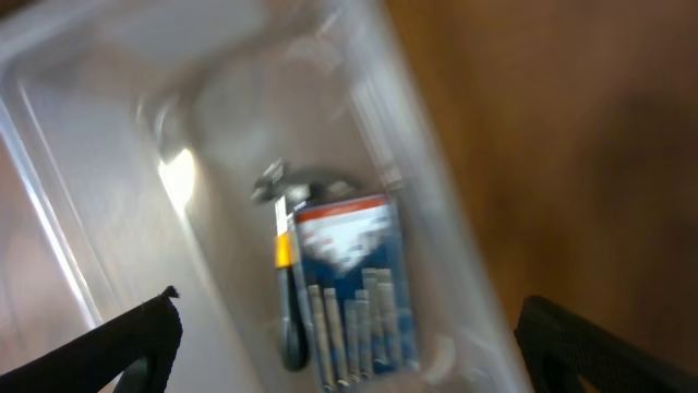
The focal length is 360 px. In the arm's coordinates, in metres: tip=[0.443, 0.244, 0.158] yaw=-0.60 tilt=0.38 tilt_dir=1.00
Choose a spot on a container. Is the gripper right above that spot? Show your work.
Container: at (166, 92)
Going straight down, the gripper lands at: (349, 233)
Gap right in the picture ~ -0.139 m
Gap up in the picture ~ 0.102 m
Picture right, in the arm's axes = (cos(yaw), sin(yaw)) = (cos(-0.60), sin(-0.60)) = (0.825, -0.565)
Picture up, in the arm's axes = (-sin(yaw), cos(yaw)) = (0.565, 0.825)
Move = gap right * picture right + gap up * picture up = -0.139 * (0.825, -0.565) + 0.102 * (0.565, 0.825) = (-0.057, 0.163) m
New position = tip + move = (0.443, 0.244) + (-0.057, 0.163) = (0.386, 0.407) m
Length of the move = sqrt((-0.057)**2 + 0.163**2) = 0.173 m
Lined up (within 0.02 m)? 0.173 >= 0.02, so no
